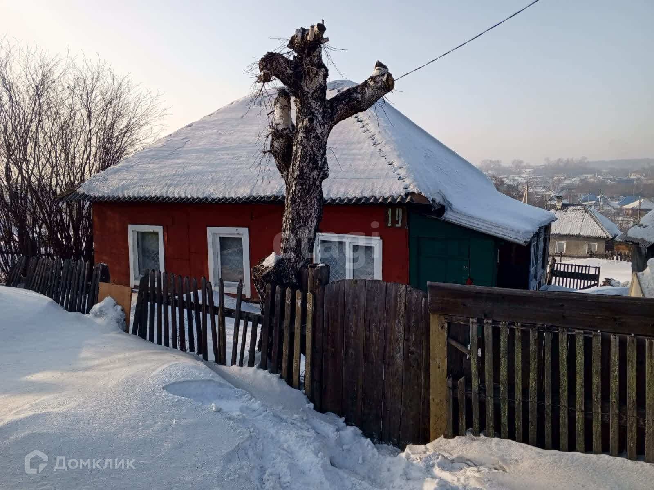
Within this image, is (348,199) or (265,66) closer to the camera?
(265,66)

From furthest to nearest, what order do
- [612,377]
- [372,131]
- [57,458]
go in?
[372,131] > [612,377] > [57,458]

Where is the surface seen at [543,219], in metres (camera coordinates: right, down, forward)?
(6.73, -0.81, 13.32)

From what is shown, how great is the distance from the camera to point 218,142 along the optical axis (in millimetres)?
11984

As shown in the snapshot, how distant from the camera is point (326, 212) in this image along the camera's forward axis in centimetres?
902

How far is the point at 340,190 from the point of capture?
27.9 feet

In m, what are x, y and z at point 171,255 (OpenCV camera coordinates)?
(-3.91, 0.25, 10.83)

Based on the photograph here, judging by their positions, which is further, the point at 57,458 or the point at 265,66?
the point at 265,66

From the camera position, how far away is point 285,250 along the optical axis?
200 inches

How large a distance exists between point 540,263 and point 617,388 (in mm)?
13320

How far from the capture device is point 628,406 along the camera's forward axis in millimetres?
3113

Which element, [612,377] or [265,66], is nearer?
[612,377]

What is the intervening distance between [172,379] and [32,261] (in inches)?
277

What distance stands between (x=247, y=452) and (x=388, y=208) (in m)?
6.04

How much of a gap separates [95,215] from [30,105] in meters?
4.80

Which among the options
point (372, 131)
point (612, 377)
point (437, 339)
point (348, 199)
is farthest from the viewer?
point (372, 131)

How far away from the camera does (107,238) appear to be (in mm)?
11680

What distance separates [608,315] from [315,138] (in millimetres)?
3355

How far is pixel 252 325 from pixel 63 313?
3177 mm

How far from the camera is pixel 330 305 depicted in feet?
14.4

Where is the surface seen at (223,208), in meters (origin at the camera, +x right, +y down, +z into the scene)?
(-2.42, -0.86, 10.07)

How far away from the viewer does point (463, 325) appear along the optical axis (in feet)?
12.4

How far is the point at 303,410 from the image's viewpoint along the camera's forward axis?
4203mm
